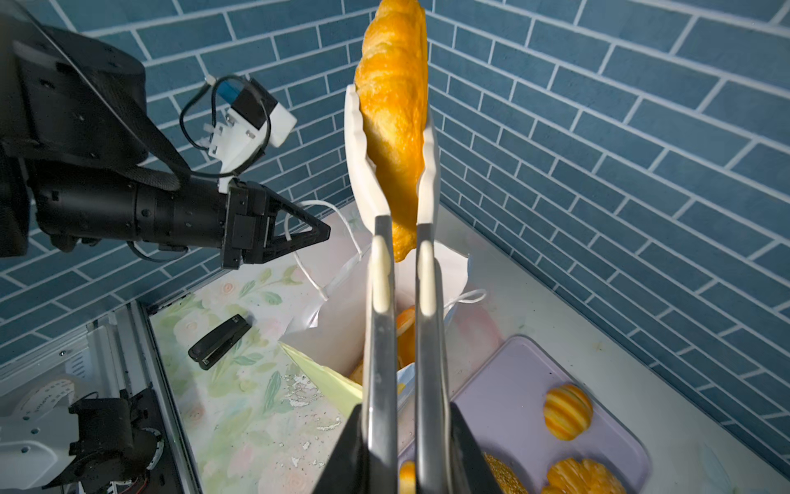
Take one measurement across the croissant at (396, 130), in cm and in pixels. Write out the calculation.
Actual size ~ 2.8 cm
Opposite edges: (364, 130), (422, 130)
Apparent size = 422 - 364 = 58 px
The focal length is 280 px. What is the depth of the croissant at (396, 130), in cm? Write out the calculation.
Distance = focal length * actual size / apparent size = 280 * 2.8 / 58 = 13.5 cm
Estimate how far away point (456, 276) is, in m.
0.359
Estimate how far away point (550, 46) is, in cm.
43.6
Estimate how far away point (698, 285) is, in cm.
43.1
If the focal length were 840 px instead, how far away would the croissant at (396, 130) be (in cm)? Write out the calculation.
Distance = focal length * actual size / apparent size = 840 * 2.8 / 58 = 40.6 cm
